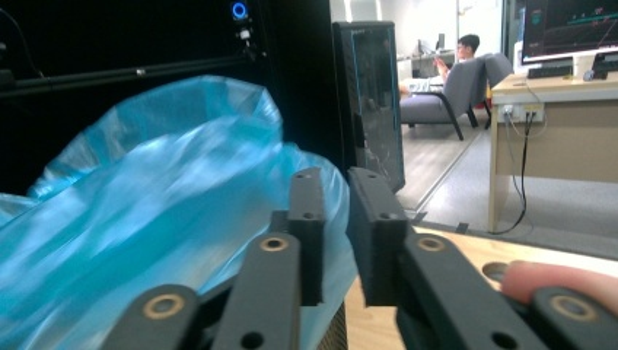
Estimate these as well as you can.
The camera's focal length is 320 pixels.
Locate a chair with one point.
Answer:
(467, 80)
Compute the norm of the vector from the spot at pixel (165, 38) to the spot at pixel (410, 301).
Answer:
141 cm
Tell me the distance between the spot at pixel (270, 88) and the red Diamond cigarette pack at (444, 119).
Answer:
no red Diamond cigarette pack visible
